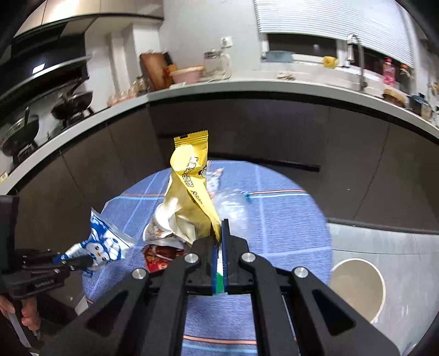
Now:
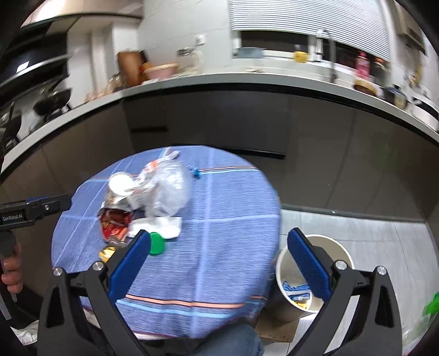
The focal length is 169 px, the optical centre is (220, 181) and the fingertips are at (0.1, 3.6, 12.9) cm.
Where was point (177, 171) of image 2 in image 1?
[238, 206]
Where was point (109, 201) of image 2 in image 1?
[154, 234]
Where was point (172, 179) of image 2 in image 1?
[234, 216]
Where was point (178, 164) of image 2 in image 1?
[237, 197]
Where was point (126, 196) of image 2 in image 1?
[177, 232]
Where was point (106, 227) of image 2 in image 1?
[151, 261]
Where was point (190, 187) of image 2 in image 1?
[249, 220]
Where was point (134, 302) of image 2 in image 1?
[195, 343]
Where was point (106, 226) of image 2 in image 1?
[151, 260]
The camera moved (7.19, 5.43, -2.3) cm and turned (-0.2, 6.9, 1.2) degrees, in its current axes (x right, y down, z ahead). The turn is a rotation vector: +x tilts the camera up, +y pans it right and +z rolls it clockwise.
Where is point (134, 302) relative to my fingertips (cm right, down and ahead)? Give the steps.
Match in image 1: (195, 343)
Lens distortion: too large to triangulate
Depth ≈ 16.7 cm
Right of the camera ≈ -12.0 cm
Down from the camera ≈ 16.8 cm
Offset = (right, down, depth) - fingertips = (-12.0, 16.8, 16.7) - (0.1, 3.6, 12.9) = (-12.1, 13.2, 3.8) cm
Between the fingers? no
